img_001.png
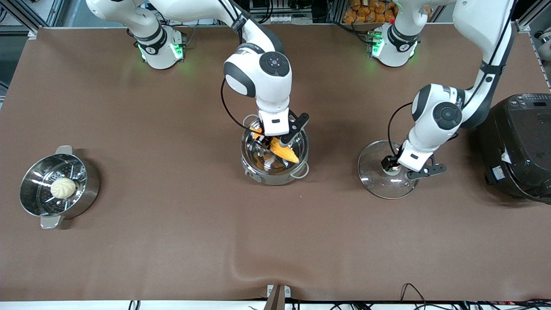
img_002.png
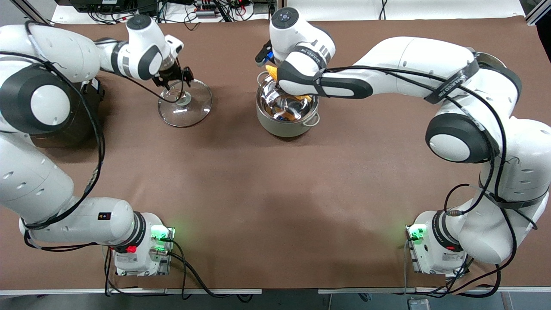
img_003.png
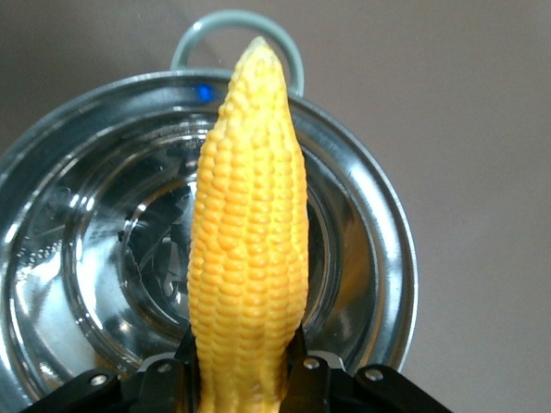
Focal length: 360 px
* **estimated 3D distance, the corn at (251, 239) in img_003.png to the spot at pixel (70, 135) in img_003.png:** 12.5 centimeters
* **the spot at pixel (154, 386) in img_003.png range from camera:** 10.4 centimeters
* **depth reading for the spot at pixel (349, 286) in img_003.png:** 22.9 centimeters
